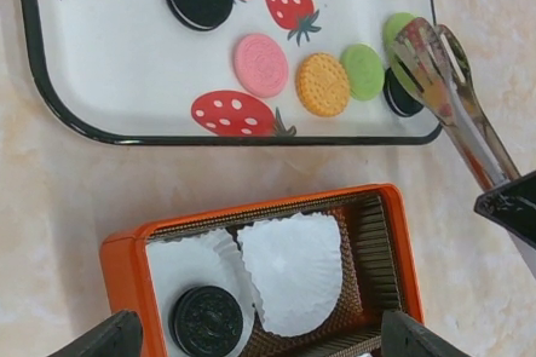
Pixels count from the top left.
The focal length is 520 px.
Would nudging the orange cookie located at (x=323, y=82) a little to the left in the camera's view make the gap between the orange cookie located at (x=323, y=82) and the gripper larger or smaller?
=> smaller
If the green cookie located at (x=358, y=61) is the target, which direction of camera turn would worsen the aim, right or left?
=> left
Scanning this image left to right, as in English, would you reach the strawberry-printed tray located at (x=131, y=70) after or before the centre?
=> before
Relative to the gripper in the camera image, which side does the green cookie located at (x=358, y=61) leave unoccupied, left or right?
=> left
